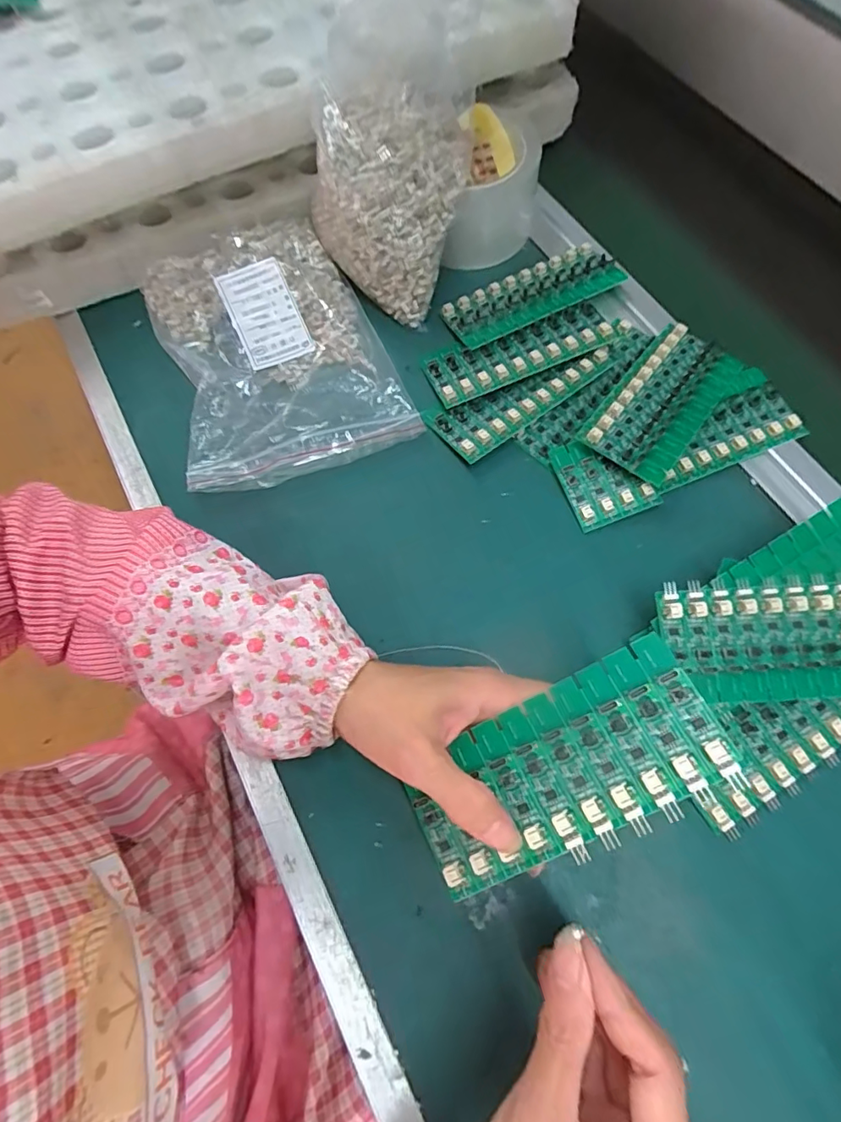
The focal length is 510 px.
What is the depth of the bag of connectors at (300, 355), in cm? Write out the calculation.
Edges: (235, 230), (310, 473)
Actual size ≈ 19.2 cm
Size in pixels = √((310 − 235)² + (473 − 230)²) = 254 px
Distance from the camera = focal length × actual size ÷ size in pixels = 510 × 19.2 ÷ 254 = 38.6 cm
